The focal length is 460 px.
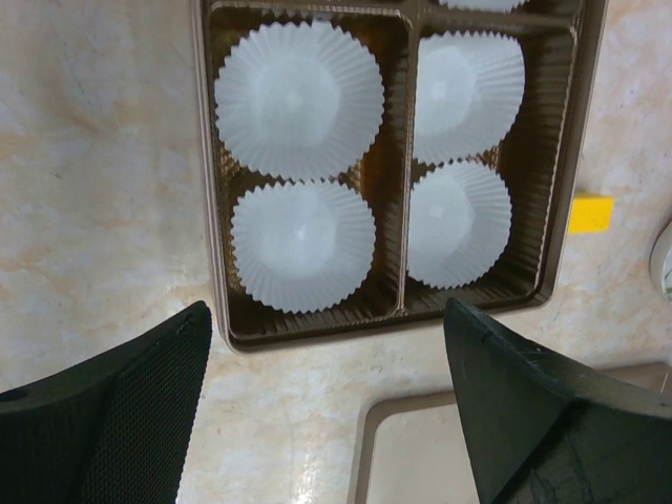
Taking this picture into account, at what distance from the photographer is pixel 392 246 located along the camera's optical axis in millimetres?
251

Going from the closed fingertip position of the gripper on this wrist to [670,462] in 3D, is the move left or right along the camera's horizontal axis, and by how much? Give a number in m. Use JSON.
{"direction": "right", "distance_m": 0.042}

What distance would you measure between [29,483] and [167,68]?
0.21 meters

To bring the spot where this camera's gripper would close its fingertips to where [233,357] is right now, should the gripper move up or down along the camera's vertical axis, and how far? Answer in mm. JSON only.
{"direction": "down", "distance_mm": 47}

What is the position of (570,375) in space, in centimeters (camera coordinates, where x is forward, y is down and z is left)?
(8.5, 2.3, -4.4)

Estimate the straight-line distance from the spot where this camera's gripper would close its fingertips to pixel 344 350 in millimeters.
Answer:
169

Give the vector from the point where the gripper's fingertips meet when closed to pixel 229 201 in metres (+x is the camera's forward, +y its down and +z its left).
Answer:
(0.087, -0.046, 0.053)

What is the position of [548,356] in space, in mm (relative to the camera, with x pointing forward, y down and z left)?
(96, 22, -45)

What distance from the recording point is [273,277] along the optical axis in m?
0.26

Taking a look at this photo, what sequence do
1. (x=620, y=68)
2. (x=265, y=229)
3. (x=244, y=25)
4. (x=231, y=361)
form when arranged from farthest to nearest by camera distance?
(x=620, y=68) → (x=231, y=361) → (x=265, y=229) → (x=244, y=25)

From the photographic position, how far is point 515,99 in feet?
0.88

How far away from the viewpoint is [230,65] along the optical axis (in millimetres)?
215

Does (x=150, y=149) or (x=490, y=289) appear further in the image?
(x=490, y=289)

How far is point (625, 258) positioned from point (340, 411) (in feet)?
0.87

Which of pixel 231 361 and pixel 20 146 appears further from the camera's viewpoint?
pixel 231 361

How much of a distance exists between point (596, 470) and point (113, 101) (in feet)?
0.79

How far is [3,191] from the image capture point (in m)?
0.22

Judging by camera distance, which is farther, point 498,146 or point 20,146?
point 498,146

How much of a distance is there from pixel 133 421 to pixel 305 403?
0.779 ft

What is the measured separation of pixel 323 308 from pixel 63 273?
141mm

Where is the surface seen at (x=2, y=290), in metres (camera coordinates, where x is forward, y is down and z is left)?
(0.230, 0.020, 0.173)

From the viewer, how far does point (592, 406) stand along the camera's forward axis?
67mm

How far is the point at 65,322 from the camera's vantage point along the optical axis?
0.804 ft

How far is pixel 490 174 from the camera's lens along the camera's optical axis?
0.906 ft

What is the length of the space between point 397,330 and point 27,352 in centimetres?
20.4

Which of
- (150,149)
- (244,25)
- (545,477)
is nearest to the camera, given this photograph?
(545,477)

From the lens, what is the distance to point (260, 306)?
0.25 meters
